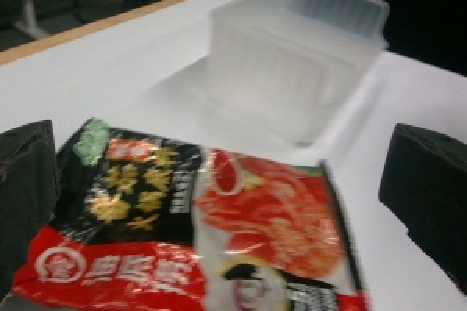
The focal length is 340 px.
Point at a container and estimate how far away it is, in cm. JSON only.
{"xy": [305, 22], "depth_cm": 47.0}
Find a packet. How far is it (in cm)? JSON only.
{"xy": [192, 227], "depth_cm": 20.8}
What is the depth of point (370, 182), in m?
0.30
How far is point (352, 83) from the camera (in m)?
0.34
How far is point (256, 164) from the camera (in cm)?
25.4
